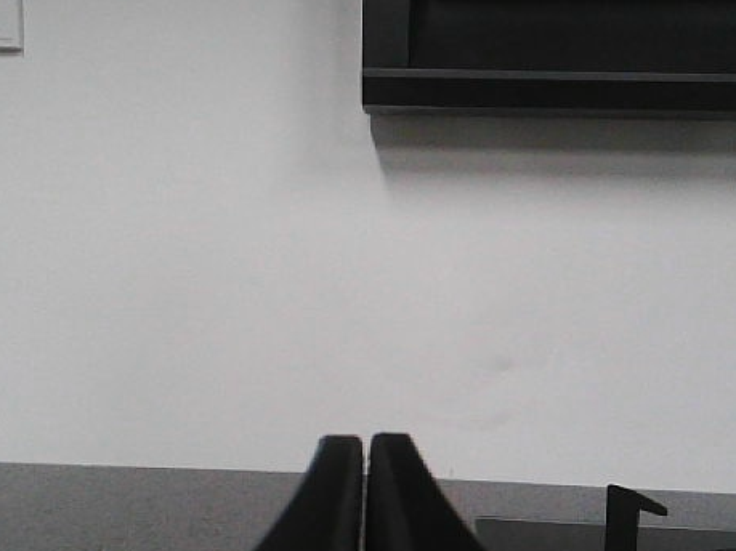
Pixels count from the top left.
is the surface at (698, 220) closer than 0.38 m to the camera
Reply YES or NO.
NO.
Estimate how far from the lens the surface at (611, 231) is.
0.707 m.
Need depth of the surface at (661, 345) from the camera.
0.716 m.
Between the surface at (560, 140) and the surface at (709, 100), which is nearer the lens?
The surface at (709, 100).
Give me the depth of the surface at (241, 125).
0.711 m.
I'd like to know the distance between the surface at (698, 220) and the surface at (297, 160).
0.356 m.
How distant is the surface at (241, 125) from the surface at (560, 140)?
0.281 m.
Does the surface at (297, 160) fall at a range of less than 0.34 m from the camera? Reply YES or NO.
NO.
